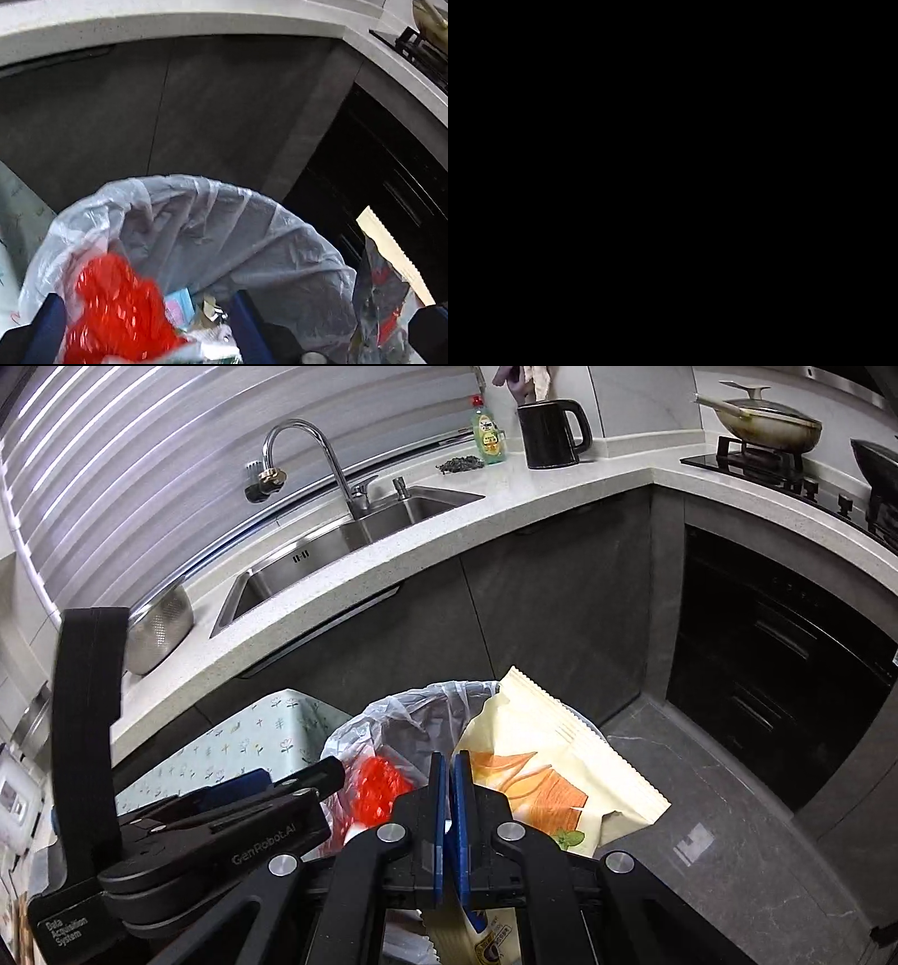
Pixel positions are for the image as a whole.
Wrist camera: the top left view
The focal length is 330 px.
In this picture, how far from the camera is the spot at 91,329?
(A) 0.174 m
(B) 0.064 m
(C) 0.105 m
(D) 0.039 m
A
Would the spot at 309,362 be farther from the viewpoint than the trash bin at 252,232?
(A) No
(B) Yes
A
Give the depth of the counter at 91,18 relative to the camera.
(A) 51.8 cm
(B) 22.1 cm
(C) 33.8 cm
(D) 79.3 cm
C
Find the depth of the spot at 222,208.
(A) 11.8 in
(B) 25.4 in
A
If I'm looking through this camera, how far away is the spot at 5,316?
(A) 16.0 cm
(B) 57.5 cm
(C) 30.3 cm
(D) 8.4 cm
A
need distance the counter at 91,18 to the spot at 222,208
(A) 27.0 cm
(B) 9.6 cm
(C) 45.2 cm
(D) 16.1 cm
A
